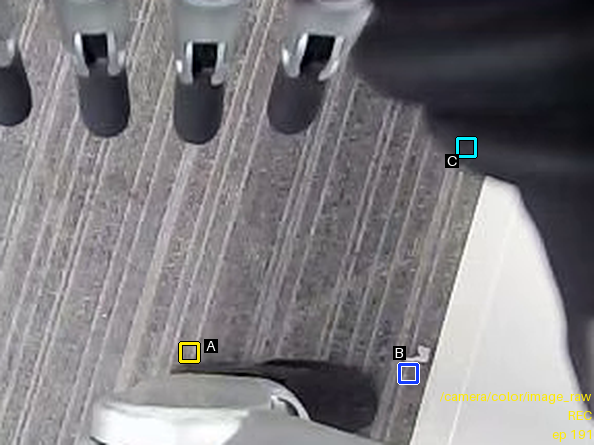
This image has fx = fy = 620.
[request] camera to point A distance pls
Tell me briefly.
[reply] 585 millimeters, roughly.
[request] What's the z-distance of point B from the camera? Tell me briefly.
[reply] About 603 millimeters from the camera.
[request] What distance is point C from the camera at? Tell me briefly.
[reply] I'd say 70 millimeters.
